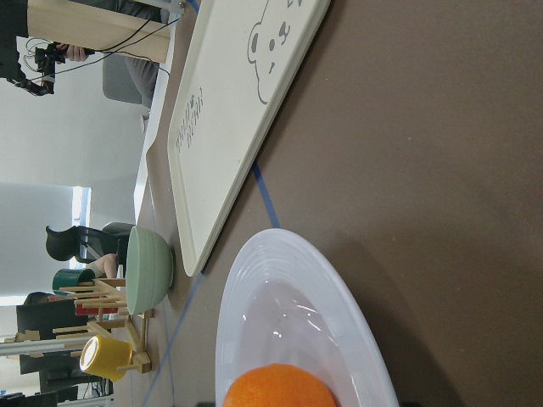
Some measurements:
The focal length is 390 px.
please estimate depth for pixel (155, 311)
It's roughly 71.1 centimetres from the lens.

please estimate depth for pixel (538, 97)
It's roughly 13.5 centimetres from the lens.

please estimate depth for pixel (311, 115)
It's roughly 26.6 centimetres from the lens.

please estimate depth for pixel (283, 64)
It's roughly 30.1 centimetres from the lens.

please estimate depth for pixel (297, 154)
It's roughly 28.1 centimetres from the lens.

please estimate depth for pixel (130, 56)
It's roughly 125.1 centimetres from the lens.

